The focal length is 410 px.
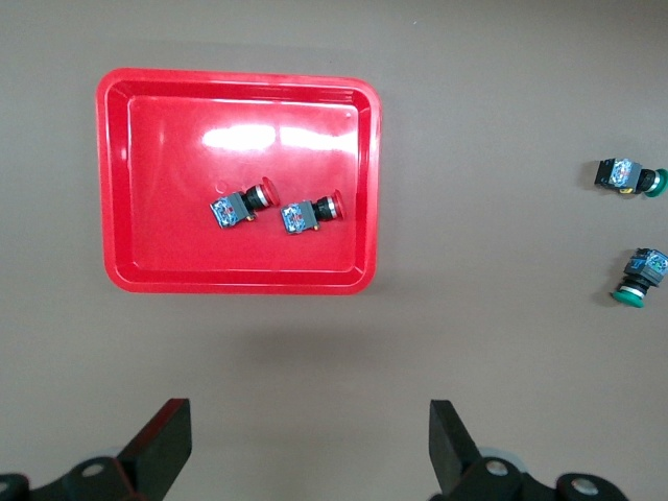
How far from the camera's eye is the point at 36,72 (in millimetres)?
478

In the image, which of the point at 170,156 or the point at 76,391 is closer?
the point at 170,156

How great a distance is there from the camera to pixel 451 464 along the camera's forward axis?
0.395 feet

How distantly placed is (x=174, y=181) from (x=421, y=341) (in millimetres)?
388

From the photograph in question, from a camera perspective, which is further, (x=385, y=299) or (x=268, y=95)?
(x=385, y=299)

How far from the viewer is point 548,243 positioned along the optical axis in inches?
21.74

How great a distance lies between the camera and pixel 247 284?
1.649 ft

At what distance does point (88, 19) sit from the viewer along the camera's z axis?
473mm

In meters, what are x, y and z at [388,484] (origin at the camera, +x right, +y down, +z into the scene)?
(0.076, 0.337, 0.588)

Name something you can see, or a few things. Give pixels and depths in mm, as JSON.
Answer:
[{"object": "table", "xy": [311, 418], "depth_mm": 565}]

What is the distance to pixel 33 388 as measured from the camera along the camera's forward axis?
53.2 centimetres

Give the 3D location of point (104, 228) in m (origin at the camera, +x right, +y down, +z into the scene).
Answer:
(-0.281, -0.033, 0.486)

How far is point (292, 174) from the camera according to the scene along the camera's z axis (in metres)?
0.516

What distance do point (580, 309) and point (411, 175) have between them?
1.018 feet

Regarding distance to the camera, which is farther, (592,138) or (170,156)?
(592,138)

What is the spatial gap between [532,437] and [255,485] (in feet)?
1.351

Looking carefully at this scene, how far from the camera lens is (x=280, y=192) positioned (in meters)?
0.518

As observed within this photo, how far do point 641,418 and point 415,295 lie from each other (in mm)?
401
